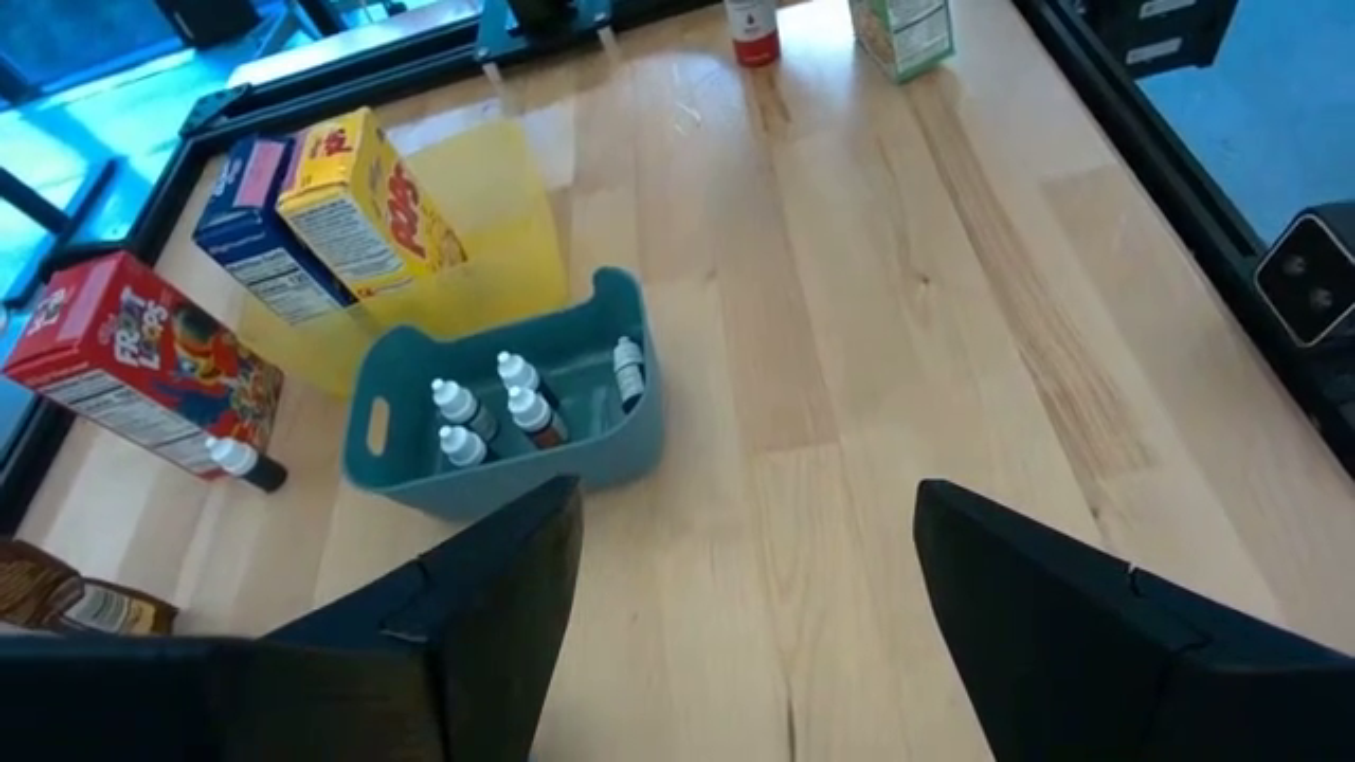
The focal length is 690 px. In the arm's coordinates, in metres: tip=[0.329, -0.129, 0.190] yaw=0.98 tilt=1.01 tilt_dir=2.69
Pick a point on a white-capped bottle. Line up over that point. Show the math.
White-capped bottle: at (519, 373)
Spot straight below the gripper: (824, 738)
Error right in the image ≈ -0.130 m
Error up in the image ≈ 0.165 m
Image right, in the arm's axes = (cos(yaw), sin(yaw)) = (cos(0.98), sin(0.98)) = (0.557, 0.830)
Image up, in the arm's axes = (-sin(yaw), cos(yaw)) = (-0.830, 0.557)
Move = error right * image right + error up * image up = -0.130 * (0.557, 0.830) + 0.165 * (-0.830, 0.557) = (-0.209, -0.016) m
Target = tip + move = (0.329, -0.129) + (-0.209, -0.016) = (0.120, -0.145) m
Length of the move = sqrt((-0.209)^2 + (-0.016)^2) = 0.210 m
Lined up before moving (within 0.02 m)? 0.210 >= 0.02, so no
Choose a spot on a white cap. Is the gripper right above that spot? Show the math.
White cap: at (233, 454)
Spot straight below the gripper: (824, 738)
Error right in the image ≈ -0.302 m
Error up in the image ≈ 0.148 m
Image right, in the arm's axes = (cos(yaw), sin(yaw)) = (cos(0.98), sin(0.98)) = (0.557, 0.830)
Image up, in the arm's axes = (-sin(yaw), cos(yaw)) = (-0.830, 0.557)
Move = error right * image right + error up * image up = -0.302 * (0.557, 0.830) + 0.148 * (-0.830, 0.557) = (-0.291, -0.168) m
Target = tip + move = (0.329, -0.129) + (-0.291, -0.168) = (0.038, -0.297) m
Length of the move = sqrt((-0.291)^2 + (-0.168)^2) = 0.336 m
Lined up (within 0.02 m)? 0.336 >= 0.02, so no
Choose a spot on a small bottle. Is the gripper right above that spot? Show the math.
Small bottle: at (462, 411)
Spot straight below the gripper: (824, 738)
Error right in the image ≈ -0.164 m
Error up in the image ≈ 0.153 m
Image right, in the arm's axes = (cos(yaw), sin(yaw)) = (cos(0.98), sin(0.98)) = (0.557, 0.830)
Image up, in the arm's axes = (-sin(yaw), cos(yaw)) = (-0.830, 0.557)
Move = error right * image right + error up * image up = -0.164 * (0.557, 0.830) + 0.153 * (-0.830, 0.557) = (-0.218, -0.051) m
Target = tip + move = (0.329, -0.129) + (-0.218, -0.051) = (0.111, -0.180) m
Length of the move = sqrt((-0.218)^2 + (-0.051)^2) = 0.224 m
Lined up (within 0.02 m)? 0.224 >= 0.02, so no
